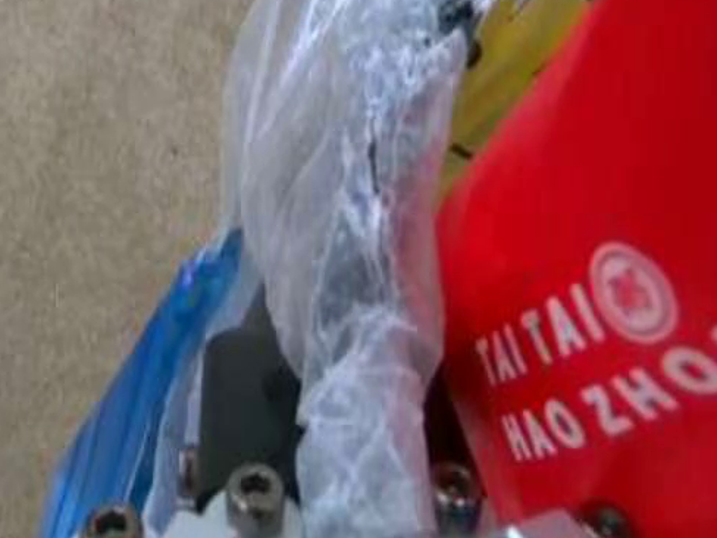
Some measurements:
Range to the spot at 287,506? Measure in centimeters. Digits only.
10.2

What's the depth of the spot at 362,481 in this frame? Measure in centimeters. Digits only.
9.9

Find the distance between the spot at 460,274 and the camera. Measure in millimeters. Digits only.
127

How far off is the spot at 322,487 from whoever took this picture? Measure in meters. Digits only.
0.100

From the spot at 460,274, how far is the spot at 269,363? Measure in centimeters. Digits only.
3.4

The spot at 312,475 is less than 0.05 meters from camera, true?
no

